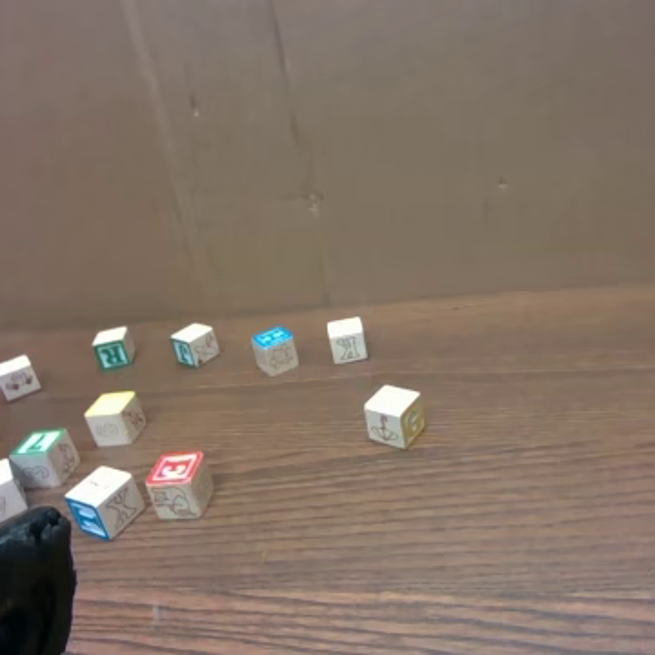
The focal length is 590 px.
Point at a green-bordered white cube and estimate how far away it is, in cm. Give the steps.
Position in the image: (44, 457)
Edges: (31, 433), (57, 485)
Size in the image = sqrt((57 - 31)^2 + (485 - 433)^2) = 58 px
Physical size ≈ 4.3 cm
Depth = focal length * physical size / size in the image = 590 * 4.3 / 58 = 43.7 cm
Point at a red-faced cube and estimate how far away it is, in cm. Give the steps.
Position in the image: (181, 475)
Edges: (177, 453), (181, 518)
Size in the image = sqrt((181 - 177)^2 + (518 - 453)^2) = 65 px
Physical size ≈ 4.1 cm
Depth = focal length * physical size / size in the image = 590 * 4.1 / 65 = 37.2 cm
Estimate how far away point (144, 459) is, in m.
0.443
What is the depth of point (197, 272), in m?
0.668
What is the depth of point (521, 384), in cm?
45.9
